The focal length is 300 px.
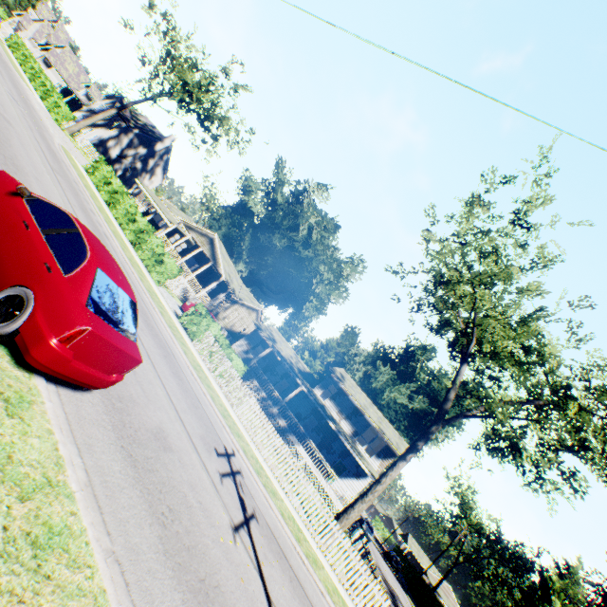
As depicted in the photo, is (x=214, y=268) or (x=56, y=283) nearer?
(x=56, y=283)

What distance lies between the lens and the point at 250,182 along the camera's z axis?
229ft

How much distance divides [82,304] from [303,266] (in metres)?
65.4

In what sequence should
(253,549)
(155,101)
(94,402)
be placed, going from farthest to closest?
(155,101) → (253,549) → (94,402)

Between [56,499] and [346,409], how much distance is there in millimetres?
30961

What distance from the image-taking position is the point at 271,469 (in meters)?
15.3

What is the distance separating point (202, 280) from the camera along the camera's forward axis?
3791cm

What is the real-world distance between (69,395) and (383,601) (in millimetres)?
14494

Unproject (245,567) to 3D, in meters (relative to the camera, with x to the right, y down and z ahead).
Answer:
(-1.24, 5.61, 6.45)

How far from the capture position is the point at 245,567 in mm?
6449

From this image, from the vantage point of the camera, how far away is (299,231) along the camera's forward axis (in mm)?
68000

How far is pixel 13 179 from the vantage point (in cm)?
564

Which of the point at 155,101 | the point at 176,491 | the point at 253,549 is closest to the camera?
the point at 176,491

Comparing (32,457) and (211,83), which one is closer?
(32,457)

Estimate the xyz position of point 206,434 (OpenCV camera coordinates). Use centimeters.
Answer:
(-313, 423, 977)

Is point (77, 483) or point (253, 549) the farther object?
point (253, 549)

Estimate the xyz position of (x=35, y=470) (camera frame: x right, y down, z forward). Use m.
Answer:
(-3.02, 1.89, 3.42)

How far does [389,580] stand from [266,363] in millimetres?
25270

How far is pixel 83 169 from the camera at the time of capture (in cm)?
2562

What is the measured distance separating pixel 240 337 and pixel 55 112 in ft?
103

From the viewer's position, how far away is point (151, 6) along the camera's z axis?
3669 cm

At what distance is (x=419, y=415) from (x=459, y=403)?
6913 mm

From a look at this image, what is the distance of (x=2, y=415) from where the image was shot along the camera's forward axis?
3.50m
